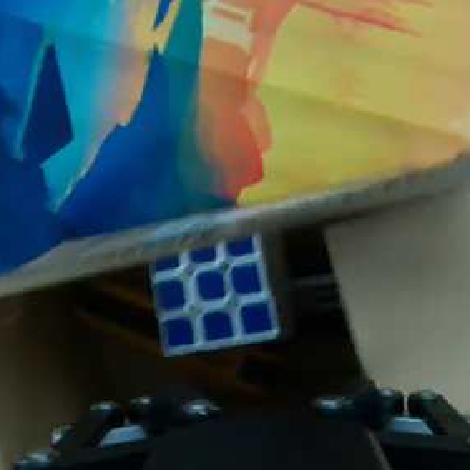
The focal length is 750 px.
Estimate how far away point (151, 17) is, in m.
0.414
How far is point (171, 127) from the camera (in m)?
0.420
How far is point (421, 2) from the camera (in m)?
0.406
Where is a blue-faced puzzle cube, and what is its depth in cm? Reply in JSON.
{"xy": [220, 284], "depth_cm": 34.8}
